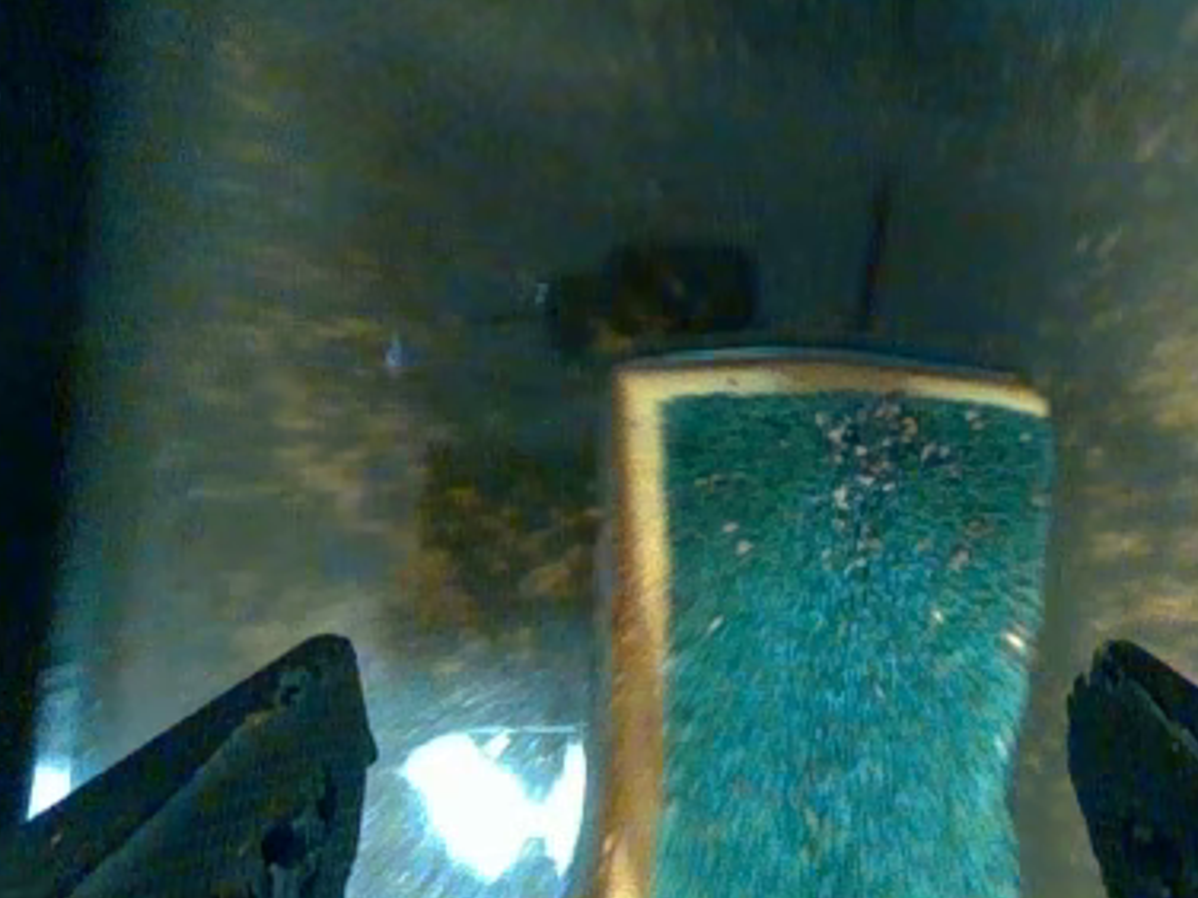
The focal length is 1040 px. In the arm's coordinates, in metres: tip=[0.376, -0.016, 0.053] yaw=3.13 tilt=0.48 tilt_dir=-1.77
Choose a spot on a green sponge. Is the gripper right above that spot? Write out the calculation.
Green sponge: at (829, 476)
Going straight down, the gripper lands at: (694, 624)
Offset right in the image ≈ 0.015 m
Offset up in the image ≈ 0.017 m
Image right, in the arm's axes = (cos(yaw), sin(yaw)) = (cos(3.13), sin(3.13)) = (-1.000, 0.012)
Image up, in the arm's axes = (-sin(yaw), cos(yaw)) = (-0.012, -1.000)
Move = offset right × image right + offset up × image up = 0.015 × (-1.000, 0.012) + 0.017 × (-0.012, -1.000) = (-0.015, -0.017) m
Target = tip + move = (0.376, -0.016) + (-0.015, -0.017) = (0.361, -0.033) m
Distance to move = √((-0.015)² + (-0.017)²) = 0.023 m
Lined up (within 0.02 m)? 0.023 ≥ 0.02, so no
